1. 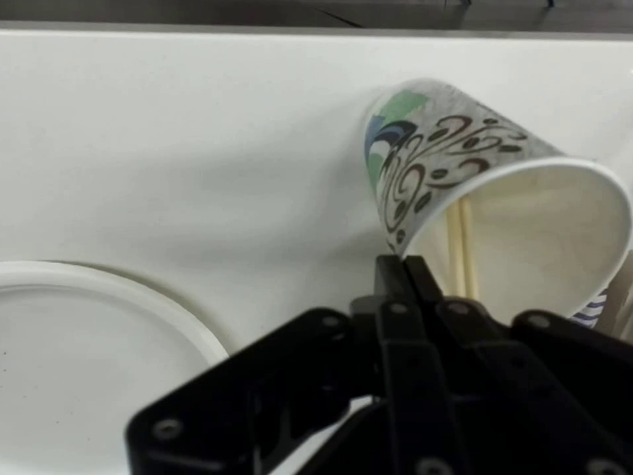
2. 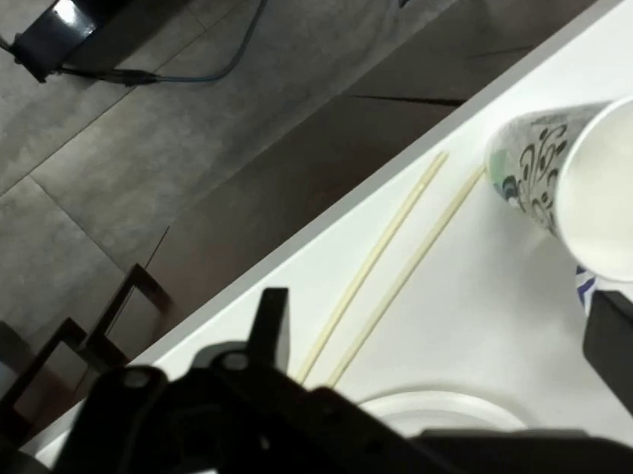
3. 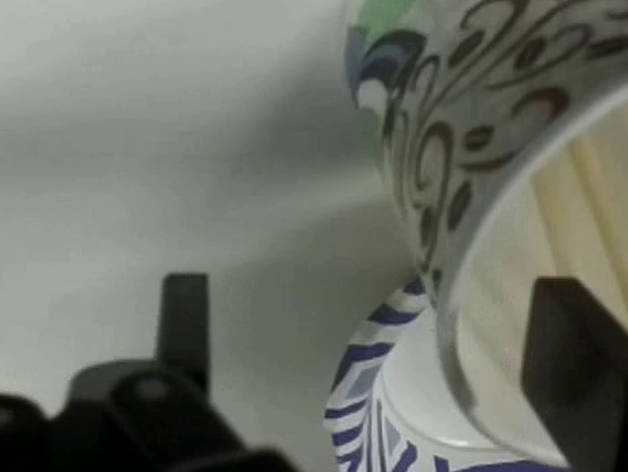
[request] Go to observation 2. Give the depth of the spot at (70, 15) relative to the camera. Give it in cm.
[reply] I'd say 96.8 centimeters.
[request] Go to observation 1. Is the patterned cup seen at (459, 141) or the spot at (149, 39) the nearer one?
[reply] The patterned cup seen at (459, 141) is closer to the camera.
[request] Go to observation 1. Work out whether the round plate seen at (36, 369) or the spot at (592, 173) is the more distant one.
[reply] The farther one is the round plate seen at (36, 369).
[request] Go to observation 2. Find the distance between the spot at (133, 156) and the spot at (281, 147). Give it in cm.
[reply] Close to 37.7 centimeters.
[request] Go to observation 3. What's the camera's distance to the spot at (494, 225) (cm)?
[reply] Estimated at 15.4 centimeters.
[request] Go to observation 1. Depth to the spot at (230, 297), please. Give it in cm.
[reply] Maybe 30.4 centimeters.
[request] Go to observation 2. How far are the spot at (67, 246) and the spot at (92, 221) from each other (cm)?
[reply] The distance is about 7.9 centimeters.
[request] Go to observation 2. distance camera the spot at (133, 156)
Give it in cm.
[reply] Looks like 117.1 centimeters.
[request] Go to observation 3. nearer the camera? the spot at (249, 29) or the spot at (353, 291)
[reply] the spot at (249, 29)
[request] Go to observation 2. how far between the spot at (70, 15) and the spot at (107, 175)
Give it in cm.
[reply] I get 32.6 centimeters.
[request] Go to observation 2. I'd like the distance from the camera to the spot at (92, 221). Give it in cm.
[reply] 120.2 centimeters from the camera.
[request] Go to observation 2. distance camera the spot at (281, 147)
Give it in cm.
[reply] 97.1 centimeters, roughly.
